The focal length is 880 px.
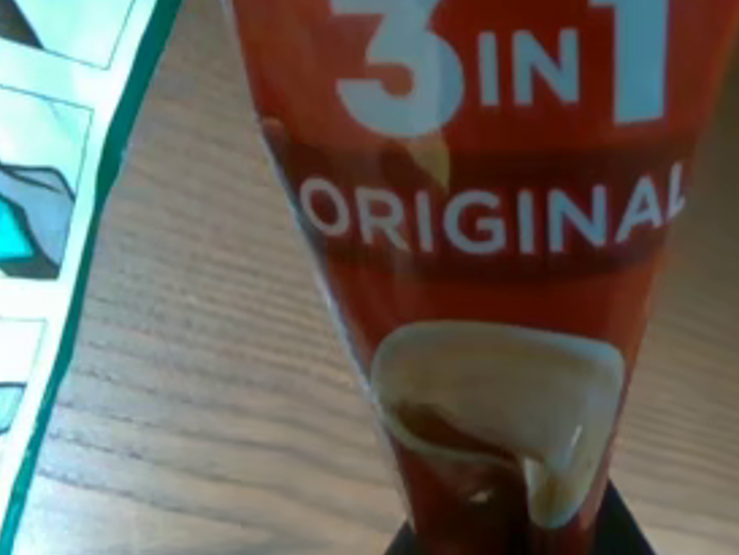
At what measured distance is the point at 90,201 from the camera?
0.207m

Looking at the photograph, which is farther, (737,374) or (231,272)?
(737,374)

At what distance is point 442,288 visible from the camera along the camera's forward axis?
0.065m

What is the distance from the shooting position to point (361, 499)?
0.267m

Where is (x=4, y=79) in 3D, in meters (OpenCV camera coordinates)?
(-0.072, -0.040, 0.185)

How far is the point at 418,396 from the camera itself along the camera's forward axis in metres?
0.069

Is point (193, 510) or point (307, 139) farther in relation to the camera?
point (193, 510)

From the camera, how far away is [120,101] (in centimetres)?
20.5

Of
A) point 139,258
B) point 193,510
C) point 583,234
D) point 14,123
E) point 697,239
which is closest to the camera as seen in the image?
point 583,234

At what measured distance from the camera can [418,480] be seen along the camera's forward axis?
7.1 cm

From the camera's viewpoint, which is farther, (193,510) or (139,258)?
(193,510)

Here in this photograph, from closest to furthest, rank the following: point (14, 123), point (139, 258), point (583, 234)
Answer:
point (583, 234) < point (14, 123) < point (139, 258)

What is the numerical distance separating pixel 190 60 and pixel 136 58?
0.014m

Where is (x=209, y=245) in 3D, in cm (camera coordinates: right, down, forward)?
(-3.9, -0.9, 22.8)

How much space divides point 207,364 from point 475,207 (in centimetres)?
18.4

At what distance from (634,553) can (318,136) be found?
1.64 inches

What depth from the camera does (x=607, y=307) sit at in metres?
0.064

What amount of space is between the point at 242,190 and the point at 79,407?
0.213ft

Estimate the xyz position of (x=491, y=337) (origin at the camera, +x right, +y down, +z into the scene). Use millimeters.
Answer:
(9, 4, 65)

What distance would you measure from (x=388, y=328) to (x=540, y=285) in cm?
1.2

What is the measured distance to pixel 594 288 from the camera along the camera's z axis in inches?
2.49

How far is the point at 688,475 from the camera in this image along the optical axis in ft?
1.044
